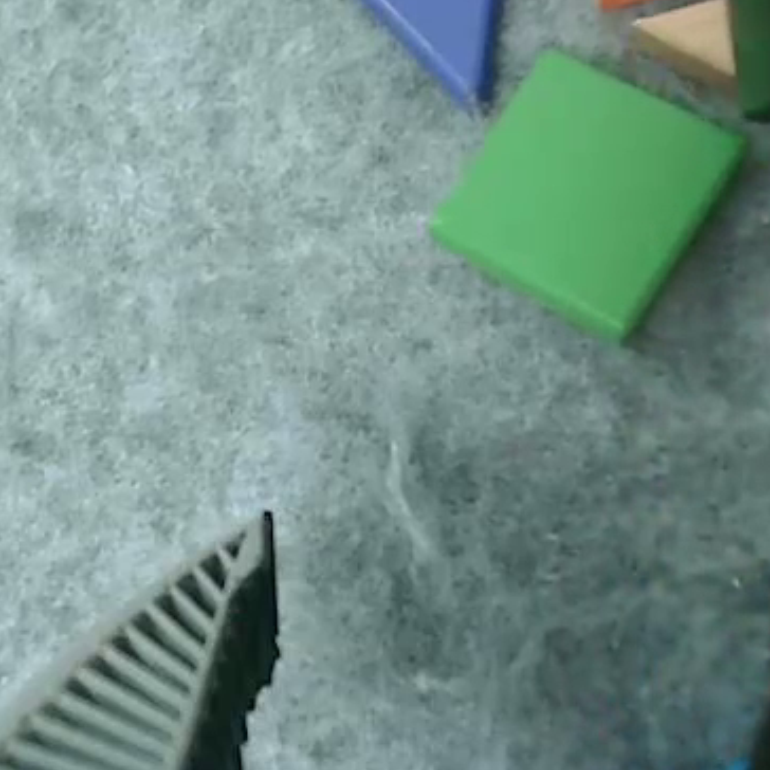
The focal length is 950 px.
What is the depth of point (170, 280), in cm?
17.0
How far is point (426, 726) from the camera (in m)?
0.145
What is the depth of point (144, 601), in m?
0.109
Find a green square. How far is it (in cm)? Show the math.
Location: (589, 189)
Edges: (523, 291), (649, 92)
Size in pixels = √((649 − 523)² + (291 − 92)²) = 236 px
Actual size ≈ 3.5 cm
Distance = focal length × actual size ÷ size in pixels = 950 × 3.5 ÷ 236 = 14.1 cm
